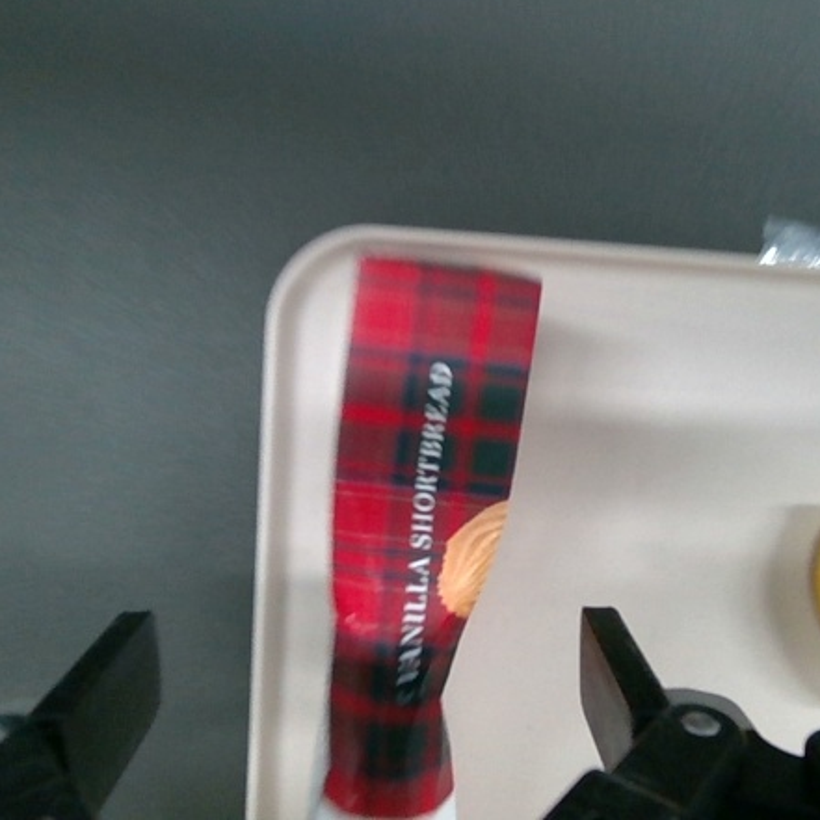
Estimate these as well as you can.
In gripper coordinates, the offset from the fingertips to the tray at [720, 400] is 0.125 metres right, 0.028 metres up and 0.109 metres forward.
